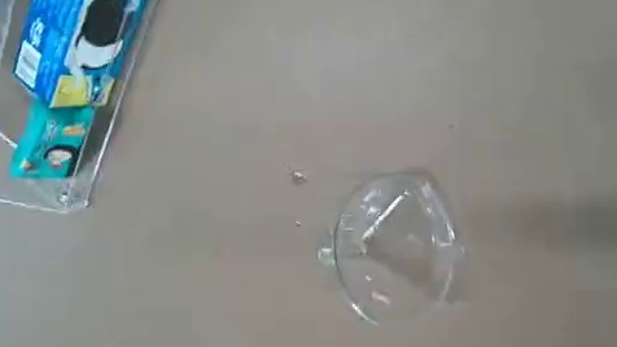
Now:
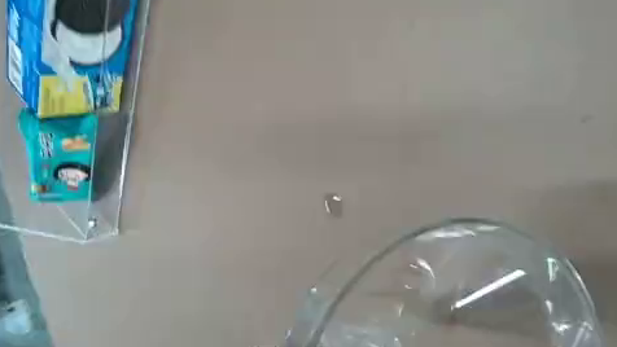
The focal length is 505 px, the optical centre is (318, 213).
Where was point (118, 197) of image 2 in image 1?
[92, 176]
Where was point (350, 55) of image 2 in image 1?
[314, 82]
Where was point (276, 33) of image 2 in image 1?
[259, 61]
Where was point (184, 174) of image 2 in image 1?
[168, 156]
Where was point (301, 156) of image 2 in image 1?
[273, 145]
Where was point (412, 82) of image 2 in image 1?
[355, 102]
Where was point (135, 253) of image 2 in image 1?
[109, 221]
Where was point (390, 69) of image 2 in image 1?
[341, 93]
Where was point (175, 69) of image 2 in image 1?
[168, 77]
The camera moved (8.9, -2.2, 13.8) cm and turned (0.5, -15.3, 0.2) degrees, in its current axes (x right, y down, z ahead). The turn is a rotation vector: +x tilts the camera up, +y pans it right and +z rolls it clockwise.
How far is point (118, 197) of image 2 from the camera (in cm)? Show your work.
Match in image 1: (92, 176)
Lens distortion: small
Without the rotation = (92, 176) rotated by (-0.5, 15.3, -0.2) degrees = (240, 184)
Disparity in x = 240 − 118 = 122 px
Pixels from centre = 240 − 318 = -78 px
Depth = (focal length × move right − pixels from centre × move ahead) / disparity = (505 × 8.9 − (-78) × 13.8) / 122 = (4494.5 − (-1076.4)) / 122 = 5570.9 / 122 = 45.7 cm
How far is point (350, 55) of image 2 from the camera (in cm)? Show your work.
Match in image 1: (314, 82)
Lens distortion: small
Without the rotation = (314, 82) rotated by (-0.5, 15.3, -0.2) degrees = (451, 82)
Disparity in x = 451 − 350 = 101 px
Pixels from centre = 451 − 318 = 133 px
Depth = (focal length × move right − pixels from centre × move ahead) / disparity = (505 × 8.9 − 133 × 13.8) / 101 = (4494.5 − 1835.4) / 101 = 2659.1 / 101 = 26.3 cm
